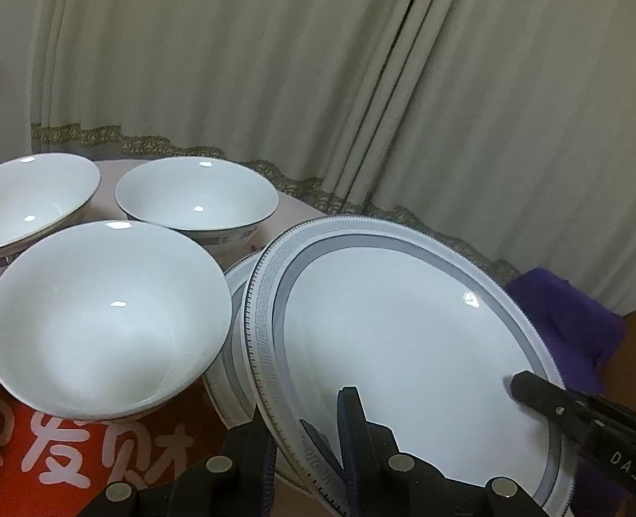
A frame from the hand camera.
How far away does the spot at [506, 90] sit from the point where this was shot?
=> approximately 787mm
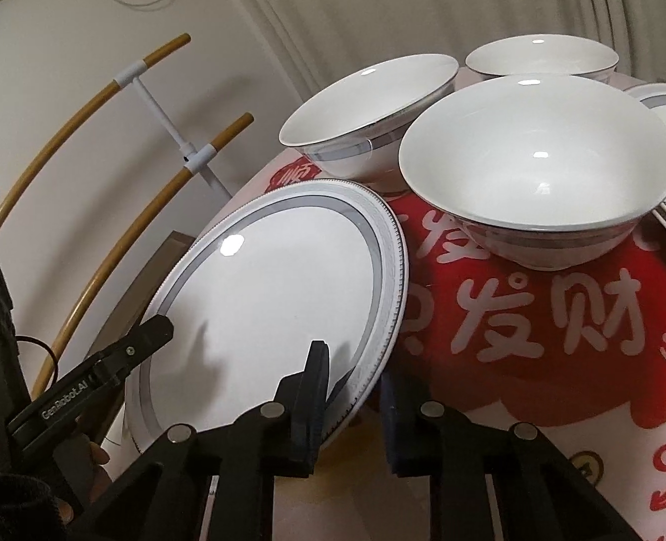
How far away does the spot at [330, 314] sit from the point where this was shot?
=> approximately 149mm
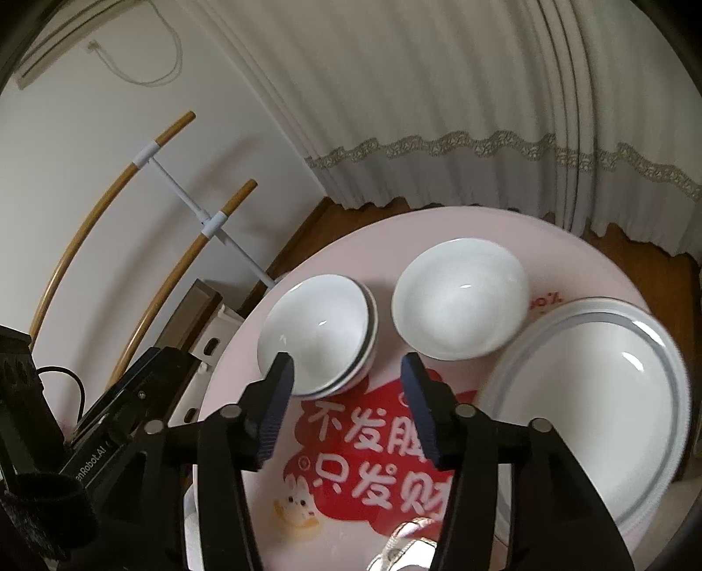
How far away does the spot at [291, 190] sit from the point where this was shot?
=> approximately 1619mm
